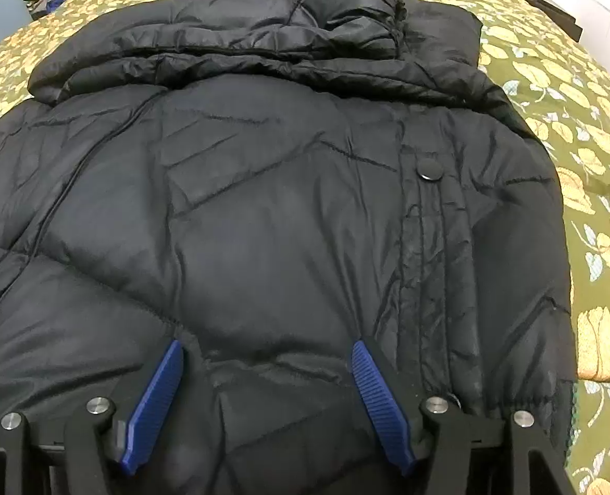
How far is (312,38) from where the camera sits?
7.69 inches

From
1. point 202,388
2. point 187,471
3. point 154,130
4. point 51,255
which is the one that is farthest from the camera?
point 154,130

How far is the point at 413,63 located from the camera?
190mm

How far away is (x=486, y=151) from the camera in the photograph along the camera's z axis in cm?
15.5

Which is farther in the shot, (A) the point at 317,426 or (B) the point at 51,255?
(B) the point at 51,255

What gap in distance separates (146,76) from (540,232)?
10.90 inches

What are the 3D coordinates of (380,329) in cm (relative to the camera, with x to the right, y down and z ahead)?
(2.8, 3.0, 11.5)

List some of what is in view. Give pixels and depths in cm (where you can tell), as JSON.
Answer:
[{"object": "black puffer jacket", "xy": [272, 219], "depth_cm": 13.0}, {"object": "bed", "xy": [585, 115]}]

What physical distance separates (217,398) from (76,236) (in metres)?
0.097

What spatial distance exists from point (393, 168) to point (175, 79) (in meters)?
0.178

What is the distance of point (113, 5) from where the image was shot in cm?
48.2

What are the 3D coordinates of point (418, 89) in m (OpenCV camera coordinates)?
(0.079, -0.106, 0.191)

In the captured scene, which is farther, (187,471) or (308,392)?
(308,392)

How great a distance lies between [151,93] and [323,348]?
21.5 cm

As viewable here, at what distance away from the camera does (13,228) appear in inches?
5.20

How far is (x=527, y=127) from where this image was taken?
170 millimetres

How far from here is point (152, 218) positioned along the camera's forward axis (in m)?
0.126

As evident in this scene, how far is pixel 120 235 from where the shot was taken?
0.121 meters
